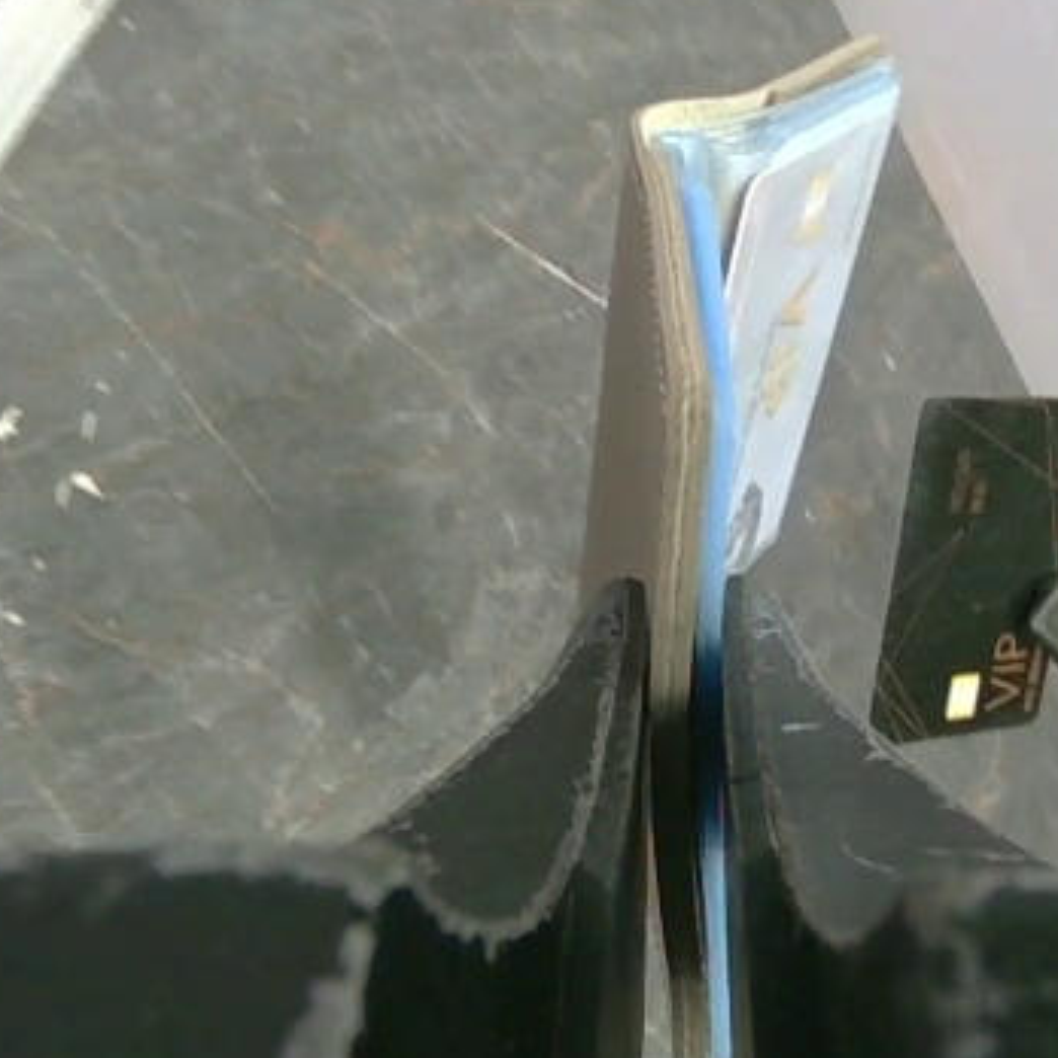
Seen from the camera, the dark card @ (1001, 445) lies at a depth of 11.8 in.
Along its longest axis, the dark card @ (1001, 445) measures 3.2 in.
